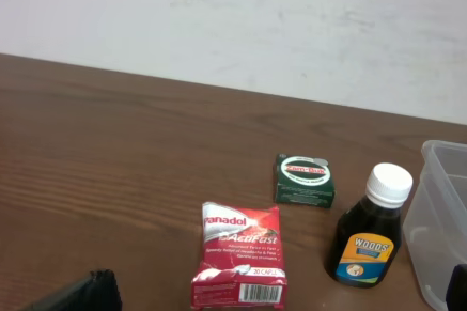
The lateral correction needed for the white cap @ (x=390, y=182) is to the right.
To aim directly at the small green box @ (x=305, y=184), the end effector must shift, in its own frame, down.
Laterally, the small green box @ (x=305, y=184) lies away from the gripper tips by 3.1 cm right.
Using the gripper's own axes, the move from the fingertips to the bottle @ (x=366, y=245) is 7.0 cm right, 10.3 cm down and 14.1 cm forward.
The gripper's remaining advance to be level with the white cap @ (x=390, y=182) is 13.8 cm.
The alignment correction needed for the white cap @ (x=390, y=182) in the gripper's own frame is 8.0 cm right and 4.6 cm down.
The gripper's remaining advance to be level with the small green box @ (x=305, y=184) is 24.9 cm.
